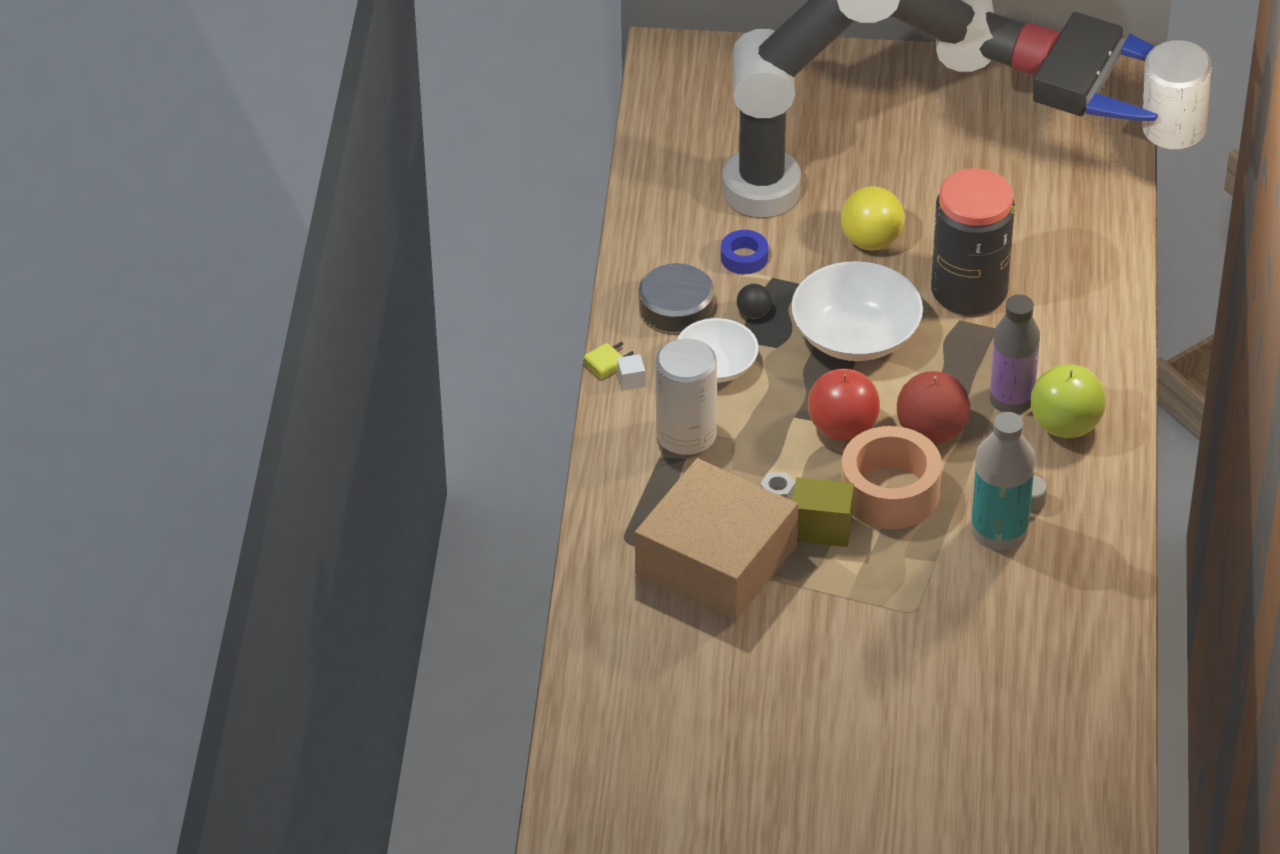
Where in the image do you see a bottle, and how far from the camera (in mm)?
(1003, 485), 4115 mm

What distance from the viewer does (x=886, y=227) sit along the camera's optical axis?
14.633ft

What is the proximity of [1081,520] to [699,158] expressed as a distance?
0.704 meters

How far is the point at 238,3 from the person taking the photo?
6.178m

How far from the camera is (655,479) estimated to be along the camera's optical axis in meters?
4.264

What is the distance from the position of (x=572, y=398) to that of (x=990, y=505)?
1.513m

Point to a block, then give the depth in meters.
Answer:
[824, 511], 4.158 meters

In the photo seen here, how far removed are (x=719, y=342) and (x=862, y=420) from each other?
0.732 feet

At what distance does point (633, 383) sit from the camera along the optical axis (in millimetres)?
4353

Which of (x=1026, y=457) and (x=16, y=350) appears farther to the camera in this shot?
(x=16, y=350)

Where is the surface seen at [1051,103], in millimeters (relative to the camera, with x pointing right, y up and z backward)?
(469, 369, -4480)

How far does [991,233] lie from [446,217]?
1.647 metres

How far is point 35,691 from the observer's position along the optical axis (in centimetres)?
521.6

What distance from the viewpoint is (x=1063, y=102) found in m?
4.469

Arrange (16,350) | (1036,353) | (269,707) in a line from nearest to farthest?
(269,707) < (1036,353) < (16,350)

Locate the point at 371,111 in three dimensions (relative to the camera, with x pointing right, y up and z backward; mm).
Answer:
(-307, 361, -4494)

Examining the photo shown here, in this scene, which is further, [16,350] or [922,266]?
[16,350]

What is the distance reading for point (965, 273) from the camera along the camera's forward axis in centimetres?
438.1

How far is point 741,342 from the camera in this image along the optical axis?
14.392 ft
